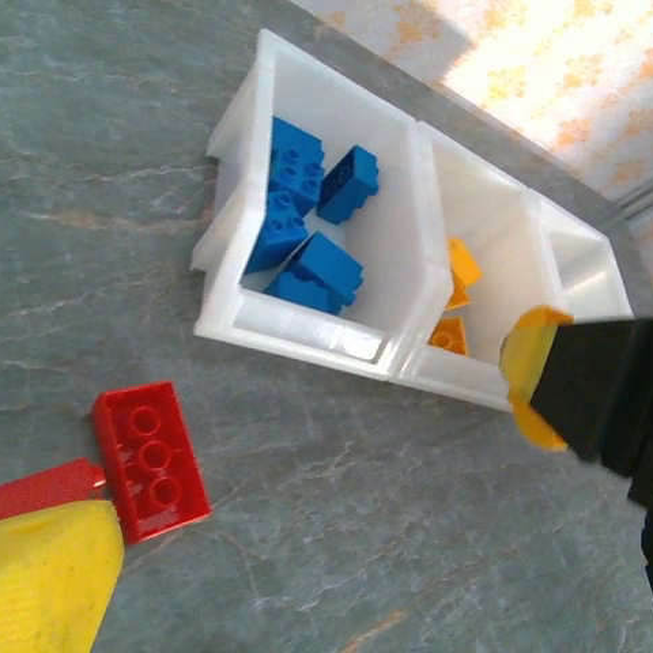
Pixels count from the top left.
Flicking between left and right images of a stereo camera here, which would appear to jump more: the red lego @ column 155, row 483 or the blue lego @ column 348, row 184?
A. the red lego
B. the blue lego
A. the red lego
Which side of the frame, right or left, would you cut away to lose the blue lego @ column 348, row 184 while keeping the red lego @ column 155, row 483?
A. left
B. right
B. right
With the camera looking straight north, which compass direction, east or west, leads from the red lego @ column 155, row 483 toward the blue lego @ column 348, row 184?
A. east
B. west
A. east
